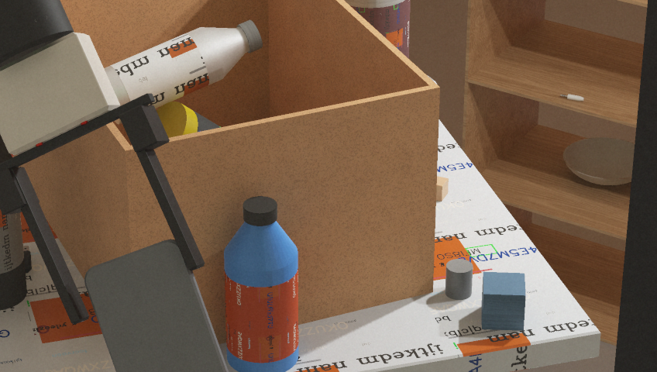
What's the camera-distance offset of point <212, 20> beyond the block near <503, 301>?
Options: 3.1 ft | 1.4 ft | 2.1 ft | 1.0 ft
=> 1.0 ft
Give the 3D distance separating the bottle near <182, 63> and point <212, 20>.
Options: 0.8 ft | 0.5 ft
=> 0.8 ft
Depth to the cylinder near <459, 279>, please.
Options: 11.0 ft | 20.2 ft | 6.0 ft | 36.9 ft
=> 6.0 ft
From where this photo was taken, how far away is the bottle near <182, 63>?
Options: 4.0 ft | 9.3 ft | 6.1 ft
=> 6.1 ft
